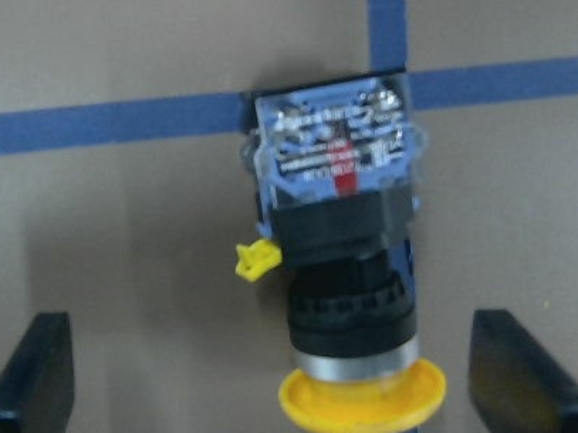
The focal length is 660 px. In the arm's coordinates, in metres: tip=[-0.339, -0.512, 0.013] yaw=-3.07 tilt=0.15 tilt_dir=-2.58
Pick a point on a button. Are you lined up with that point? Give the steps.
Button: at (338, 243)
Where the gripper would land: (259, 311)
Gap right in the picture ~ 0.013 m
Gap up in the picture ~ 0.024 m
Picture right, in the arm's axes = (cos(yaw), sin(yaw)) = (cos(-3.07), sin(-3.07)) = (-0.997, -0.072)
Picture up, in the arm's axes = (-sin(yaw), cos(yaw)) = (0.072, -0.997)
Move = gap right * picture right + gap up * picture up = 0.013 * (-0.997, -0.072) + 0.024 * (0.072, -0.997) = (-0.011, -0.025) m
Goal = tip + move = (-0.339, -0.512) + (-0.011, -0.025) = (-0.350, -0.537) m
Distance to move = sqrt((-0.011)**2 + (-0.025)**2) = 0.027 m
Lined up (within 0.02 m)? 0.027 >= 0.02, so no
